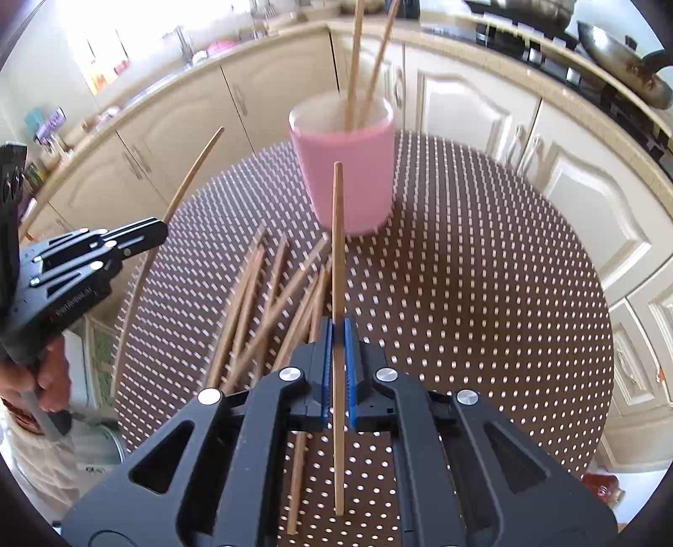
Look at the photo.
**How far does the surface at (160, 128) sit from the surface at (392, 219)? Answer in a sentence.**
The distance is about 866 millimeters.

**How much deeper does the surface at (436, 312) sit in the image than the surface at (227, 410)? Tell me briefly.**
Approximately 123 millimeters.

**distance camera the surface at (392, 219)
Answer in a sentence.**
I'd estimate 239 millimeters.

**Tell me how far into the scene the surface at (241, 264) sits, measured from the camera. Answer in a sentence.**
I'd say 236 millimeters.

**What's the range from the camera to the surface at (524, 138)? Tell me briefly.**
About 401 millimeters from the camera.

**The surface at (160, 128) vs the surface at (199, 178): is the first one farther from the camera? Answer yes or no.**
no

**Could you work out the distance between the surface at (241, 264) and the surface at (199, 178)? Answer in a sentence.**
My estimate is 843 millimeters.

